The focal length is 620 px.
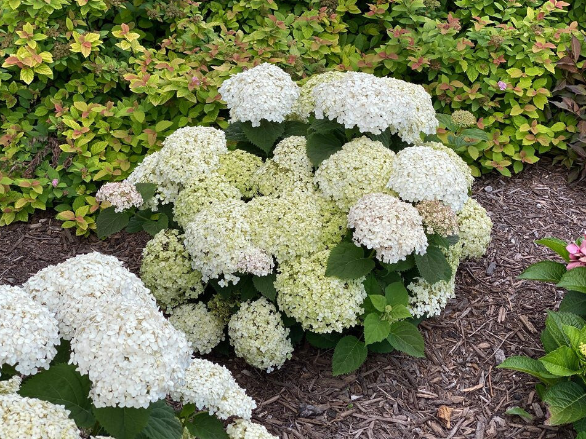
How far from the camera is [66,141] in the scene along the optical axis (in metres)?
4.55

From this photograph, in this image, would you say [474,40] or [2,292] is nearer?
[2,292]

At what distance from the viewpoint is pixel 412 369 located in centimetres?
331

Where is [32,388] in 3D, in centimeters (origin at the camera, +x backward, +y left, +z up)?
(-192, 81, -53)

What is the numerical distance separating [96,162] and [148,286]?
4.51ft

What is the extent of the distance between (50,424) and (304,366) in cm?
177

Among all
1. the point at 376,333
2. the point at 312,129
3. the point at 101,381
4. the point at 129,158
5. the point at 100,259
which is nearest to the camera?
the point at 101,381

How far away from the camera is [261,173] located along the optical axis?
3.41 meters

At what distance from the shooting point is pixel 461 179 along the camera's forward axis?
3.17 m

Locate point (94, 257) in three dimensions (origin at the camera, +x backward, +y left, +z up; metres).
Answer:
(-2.29, 0.74, -0.14)

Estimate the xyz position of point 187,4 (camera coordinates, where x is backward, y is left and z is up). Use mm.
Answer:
(-5005, 853, 1739)

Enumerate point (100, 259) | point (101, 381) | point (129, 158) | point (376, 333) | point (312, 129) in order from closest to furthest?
1. point (101, 381)
2. point (100, 259)
3. point (376, 333)
4. point (312, 129)
5. point (129, 158)

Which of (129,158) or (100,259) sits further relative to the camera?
(129,158)

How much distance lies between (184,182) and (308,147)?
0.70m

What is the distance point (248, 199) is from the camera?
3572 mm

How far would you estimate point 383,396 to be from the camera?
3167mm

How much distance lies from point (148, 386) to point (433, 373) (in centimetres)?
192

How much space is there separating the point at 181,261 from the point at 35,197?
1.62 m

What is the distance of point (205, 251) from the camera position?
10.0 feet

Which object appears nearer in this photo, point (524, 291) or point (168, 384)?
point (168, 384)

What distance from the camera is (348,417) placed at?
307 cm

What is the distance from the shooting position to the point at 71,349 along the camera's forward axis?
202cm

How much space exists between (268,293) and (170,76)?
80.3 inches
